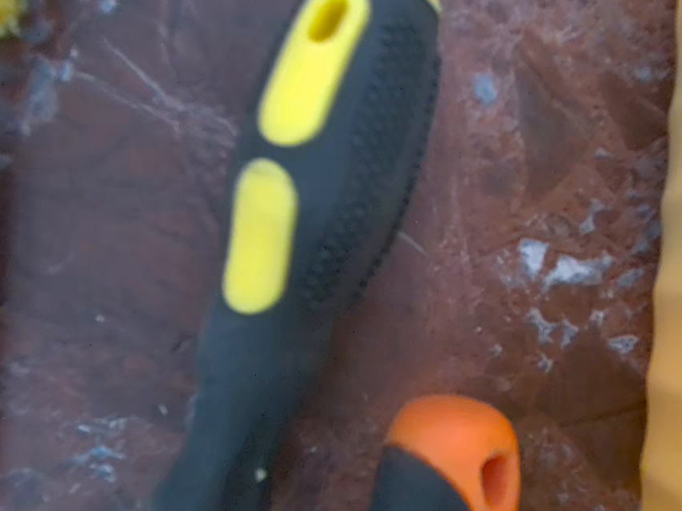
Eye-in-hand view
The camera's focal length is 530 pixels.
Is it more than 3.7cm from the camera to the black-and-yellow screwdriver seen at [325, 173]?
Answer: Yes.
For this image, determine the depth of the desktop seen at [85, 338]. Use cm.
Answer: Along the camera's viewing axis, the desktop seen at [85, 338] is 9.5cm out.
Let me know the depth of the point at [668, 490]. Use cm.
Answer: Relative to the camera, the point at [668, 490] sits at a depth of 8.1cm.
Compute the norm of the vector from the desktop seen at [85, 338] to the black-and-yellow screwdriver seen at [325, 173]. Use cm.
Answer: The desktop seen at [85, 338] and the black-and-yellow screwdriver seen at [325, 173] are 5.1cm apart.
